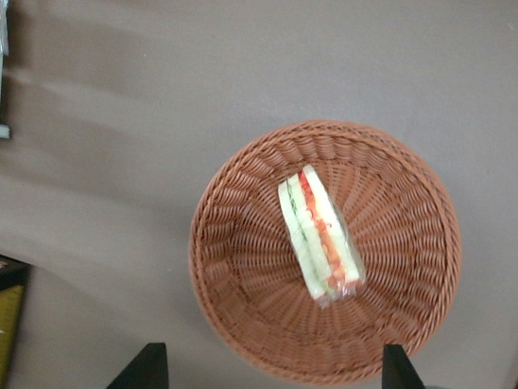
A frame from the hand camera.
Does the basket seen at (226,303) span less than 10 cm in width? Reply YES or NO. NO
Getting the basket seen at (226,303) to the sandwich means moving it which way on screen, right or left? right
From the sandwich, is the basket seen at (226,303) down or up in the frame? down
